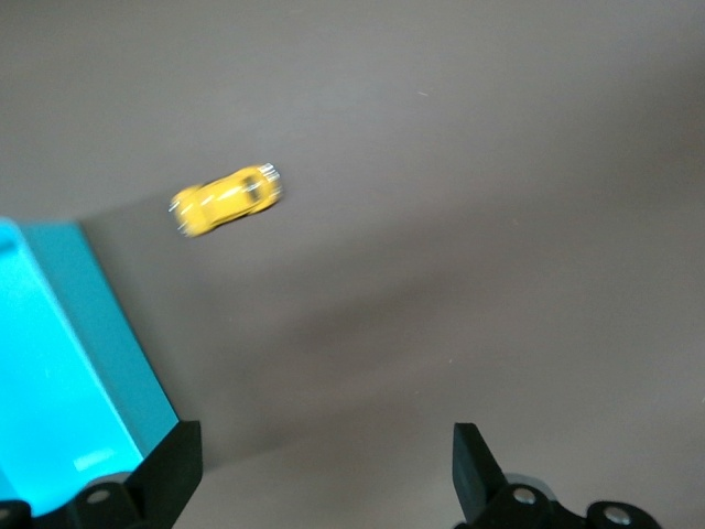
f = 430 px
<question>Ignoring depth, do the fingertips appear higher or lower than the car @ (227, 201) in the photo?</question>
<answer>Lower.</answer>
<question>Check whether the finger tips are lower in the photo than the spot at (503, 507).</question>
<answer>No.</answer>
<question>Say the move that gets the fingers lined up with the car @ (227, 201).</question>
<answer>13 cm left / 11 cm up.</answer>
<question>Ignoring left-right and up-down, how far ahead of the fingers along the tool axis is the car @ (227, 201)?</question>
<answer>Roughly 30 cm.</answer>
